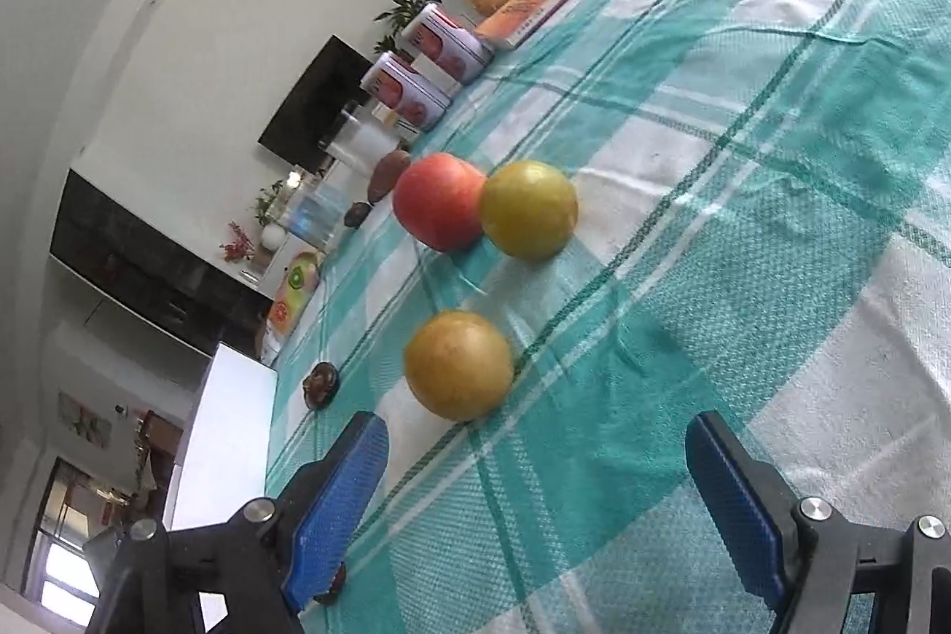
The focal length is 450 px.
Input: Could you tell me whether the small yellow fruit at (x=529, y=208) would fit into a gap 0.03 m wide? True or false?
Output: False
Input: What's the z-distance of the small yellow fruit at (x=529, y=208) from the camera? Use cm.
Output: Approximately 20.8 cm.
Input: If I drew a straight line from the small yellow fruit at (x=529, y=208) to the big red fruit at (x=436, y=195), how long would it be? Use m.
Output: 0.083 m or so.
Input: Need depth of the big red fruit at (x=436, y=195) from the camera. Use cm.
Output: 26.5 cm from the camera.
